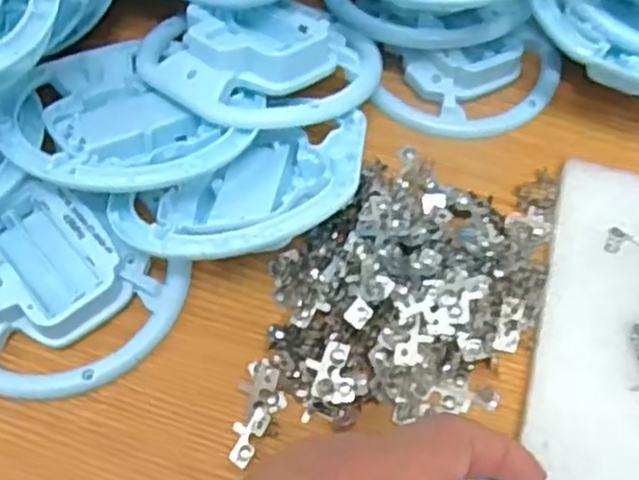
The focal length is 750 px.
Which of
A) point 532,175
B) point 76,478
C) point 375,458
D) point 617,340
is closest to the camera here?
point 375,458

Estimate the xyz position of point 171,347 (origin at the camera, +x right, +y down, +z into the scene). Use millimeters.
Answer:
(-57, 42, 292)

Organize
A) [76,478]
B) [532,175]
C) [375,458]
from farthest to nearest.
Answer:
[532,175] → [76,478] → [375,458]

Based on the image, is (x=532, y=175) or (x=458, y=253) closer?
(x=458, y=253)

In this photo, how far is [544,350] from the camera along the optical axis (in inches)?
11.45

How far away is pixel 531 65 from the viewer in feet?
1.214

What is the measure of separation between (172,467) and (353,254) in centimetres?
10.2

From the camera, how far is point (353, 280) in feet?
0.922

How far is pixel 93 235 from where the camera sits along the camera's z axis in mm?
289

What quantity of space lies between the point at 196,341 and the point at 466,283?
107 millimetres

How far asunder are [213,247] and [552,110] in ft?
0.615

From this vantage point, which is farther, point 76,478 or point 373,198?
point 373,198

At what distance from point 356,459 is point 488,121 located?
194 mm

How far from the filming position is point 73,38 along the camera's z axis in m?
0.335

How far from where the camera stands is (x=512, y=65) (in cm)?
35.1

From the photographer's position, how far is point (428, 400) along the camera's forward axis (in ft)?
0.939

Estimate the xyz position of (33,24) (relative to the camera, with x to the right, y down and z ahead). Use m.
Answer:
(-0.104, -0.078, 0.273)

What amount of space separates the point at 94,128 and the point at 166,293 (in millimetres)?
74

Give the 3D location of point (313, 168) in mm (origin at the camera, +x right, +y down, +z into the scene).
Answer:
(-2, -28, 300)

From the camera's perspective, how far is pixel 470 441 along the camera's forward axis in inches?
9.28

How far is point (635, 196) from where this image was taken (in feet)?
1.070

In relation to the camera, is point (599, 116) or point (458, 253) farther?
point (599, 116)

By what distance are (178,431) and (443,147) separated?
0.551ft
